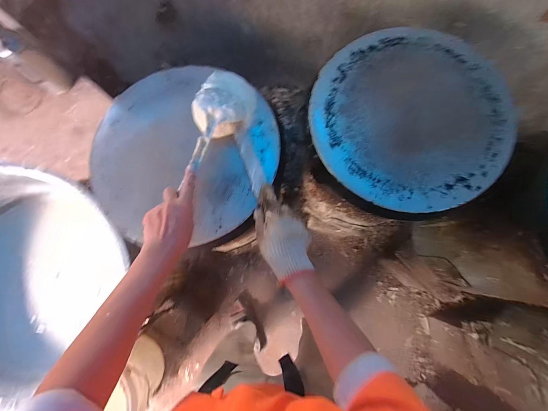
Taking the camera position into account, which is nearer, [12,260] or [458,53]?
[458,53]

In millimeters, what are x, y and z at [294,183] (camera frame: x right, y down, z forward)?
(98, -102, 1227)

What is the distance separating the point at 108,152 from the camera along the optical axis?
0.51 metres

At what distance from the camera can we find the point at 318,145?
49.8 centimetres

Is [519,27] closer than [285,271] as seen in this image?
No

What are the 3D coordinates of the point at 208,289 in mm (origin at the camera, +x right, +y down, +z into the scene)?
(-318, 409, 1273)

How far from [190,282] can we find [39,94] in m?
1.39

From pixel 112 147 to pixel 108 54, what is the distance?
0.38 meters

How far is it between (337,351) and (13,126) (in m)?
1.99

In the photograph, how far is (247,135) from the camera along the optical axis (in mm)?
500

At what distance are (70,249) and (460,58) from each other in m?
1.02

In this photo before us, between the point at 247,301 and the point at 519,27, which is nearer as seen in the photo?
the point at 519,27

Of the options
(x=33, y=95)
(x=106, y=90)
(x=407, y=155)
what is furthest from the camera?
(x=33, y=95)

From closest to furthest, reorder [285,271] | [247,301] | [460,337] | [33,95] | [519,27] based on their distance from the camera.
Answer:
[285,271]
[519,27]
[460,337]
[247,301]
[33,95]

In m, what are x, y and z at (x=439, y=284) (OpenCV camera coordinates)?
(0.579, 0.274, 0.914)

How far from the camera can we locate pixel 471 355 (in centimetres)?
94.0

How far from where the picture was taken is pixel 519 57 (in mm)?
658

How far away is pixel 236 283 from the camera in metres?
1.28

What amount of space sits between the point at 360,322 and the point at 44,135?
194.2cm

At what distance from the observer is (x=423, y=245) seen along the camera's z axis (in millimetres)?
869

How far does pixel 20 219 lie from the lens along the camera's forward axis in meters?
0.78

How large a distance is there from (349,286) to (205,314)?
0.70 m

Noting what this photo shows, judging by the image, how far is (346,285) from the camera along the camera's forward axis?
1271mm
